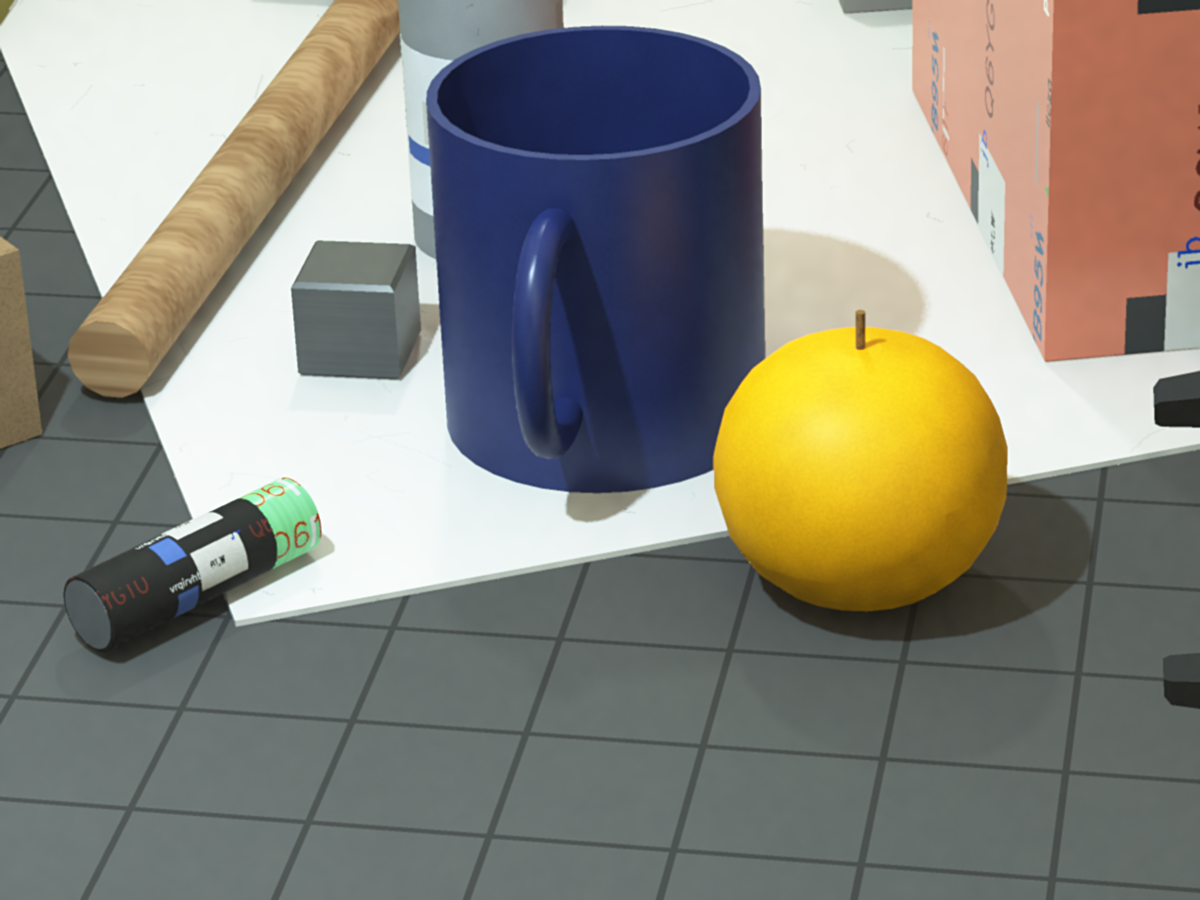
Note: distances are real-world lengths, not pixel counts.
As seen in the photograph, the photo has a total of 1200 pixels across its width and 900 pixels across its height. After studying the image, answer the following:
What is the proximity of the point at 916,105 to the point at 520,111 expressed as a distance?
0.23 metres

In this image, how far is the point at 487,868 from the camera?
85.5 cm

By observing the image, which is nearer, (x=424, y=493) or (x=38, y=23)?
(x=424, y=493)

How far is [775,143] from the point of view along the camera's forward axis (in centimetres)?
120.1

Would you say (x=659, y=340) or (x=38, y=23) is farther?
(x=38, y=23)

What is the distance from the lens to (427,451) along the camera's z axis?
102.7cm

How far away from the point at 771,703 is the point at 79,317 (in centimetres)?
30.2

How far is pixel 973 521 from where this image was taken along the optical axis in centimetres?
92.0

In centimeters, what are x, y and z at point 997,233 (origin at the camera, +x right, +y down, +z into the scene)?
(12.0, -6.6, 111.1)

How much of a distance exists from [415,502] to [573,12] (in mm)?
350

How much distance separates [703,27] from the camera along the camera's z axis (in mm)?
1289

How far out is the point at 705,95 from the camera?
3.368ft

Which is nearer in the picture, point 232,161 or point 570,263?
point 570,263

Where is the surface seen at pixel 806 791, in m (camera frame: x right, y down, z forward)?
(0.049, 0.082, 0.878)

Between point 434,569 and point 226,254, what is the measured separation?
181 mm

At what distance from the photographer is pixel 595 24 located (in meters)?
1.29

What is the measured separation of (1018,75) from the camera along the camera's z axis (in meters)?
1.06

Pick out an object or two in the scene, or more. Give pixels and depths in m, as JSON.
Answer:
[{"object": "cube", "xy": [356, 309], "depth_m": 1.055}]
